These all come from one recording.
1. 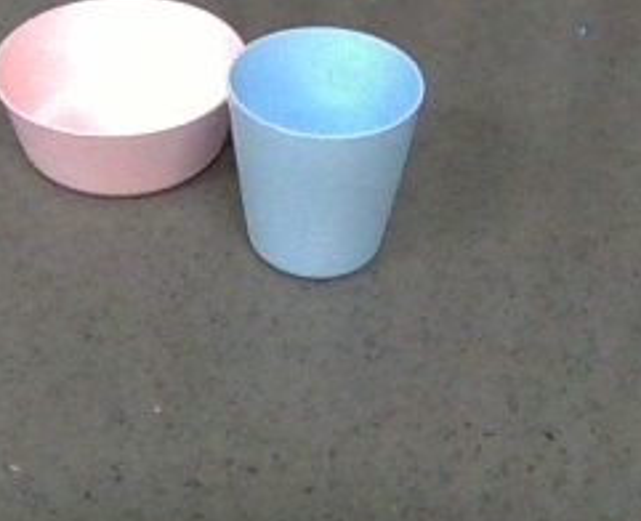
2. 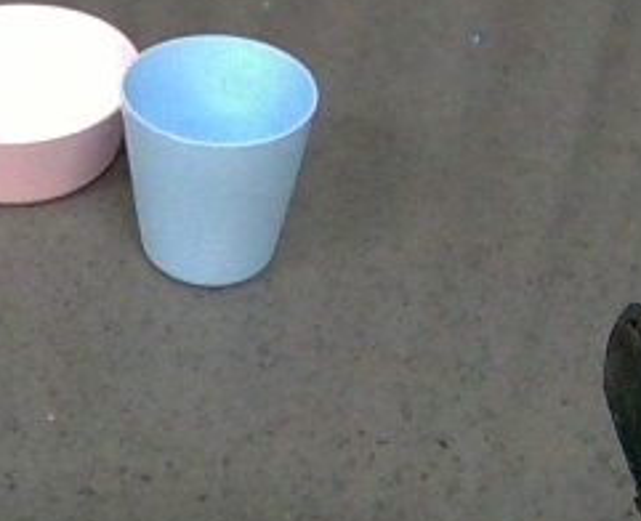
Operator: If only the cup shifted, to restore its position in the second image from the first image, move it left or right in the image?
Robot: left
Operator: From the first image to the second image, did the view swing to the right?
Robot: yes
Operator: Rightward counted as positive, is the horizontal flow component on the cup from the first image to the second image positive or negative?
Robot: negative
